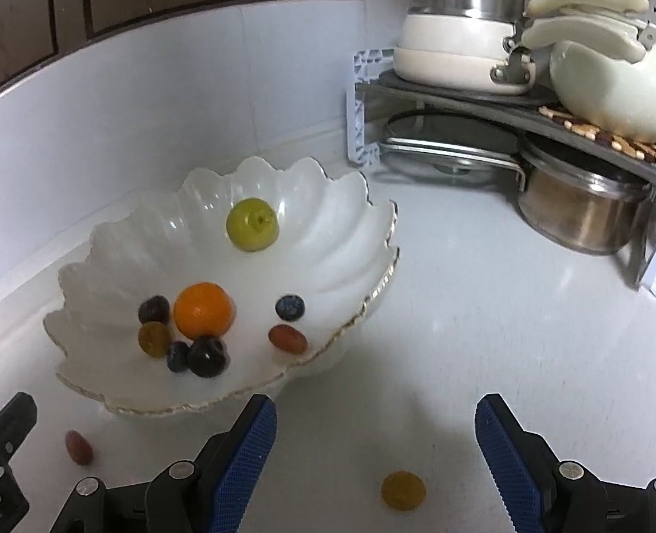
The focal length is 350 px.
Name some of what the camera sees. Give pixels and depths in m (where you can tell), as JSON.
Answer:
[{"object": "corner rack", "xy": [505, 109], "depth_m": 0.290}, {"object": "small yellow fruit", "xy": [402, 491], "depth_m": 0.150}, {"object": "steel pot", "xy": [580, 209], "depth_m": 0.282}, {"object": "red oval fruit", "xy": [79, 448]}, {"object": "white scalloped bowl", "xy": [101, 264], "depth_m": 0.282}, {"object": "green fruit", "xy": [252, 224], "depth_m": 0.314}]

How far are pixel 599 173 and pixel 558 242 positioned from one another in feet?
0.315

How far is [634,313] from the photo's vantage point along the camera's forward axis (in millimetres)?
236

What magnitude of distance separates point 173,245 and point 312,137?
25.0 cm

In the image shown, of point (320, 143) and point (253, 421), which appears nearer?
point (253, 421)

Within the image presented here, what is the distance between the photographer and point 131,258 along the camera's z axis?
30.7cm

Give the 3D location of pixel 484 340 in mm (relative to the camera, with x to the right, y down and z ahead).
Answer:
(115, 54, 239)

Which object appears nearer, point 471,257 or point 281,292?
point 281,292

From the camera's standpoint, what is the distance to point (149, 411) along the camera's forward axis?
0.146 m

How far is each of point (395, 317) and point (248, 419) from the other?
7.40 inches

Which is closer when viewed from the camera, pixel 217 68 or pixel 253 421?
pixel 253 421

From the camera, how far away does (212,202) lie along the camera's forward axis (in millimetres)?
352

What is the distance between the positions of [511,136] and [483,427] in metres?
0.485

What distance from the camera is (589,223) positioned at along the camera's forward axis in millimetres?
284

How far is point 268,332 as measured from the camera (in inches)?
9.51

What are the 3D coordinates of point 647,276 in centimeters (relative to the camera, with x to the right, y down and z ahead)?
(29.7, 0.0, 23.2)

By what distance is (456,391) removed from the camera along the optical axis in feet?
0.684

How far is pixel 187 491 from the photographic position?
64 mm
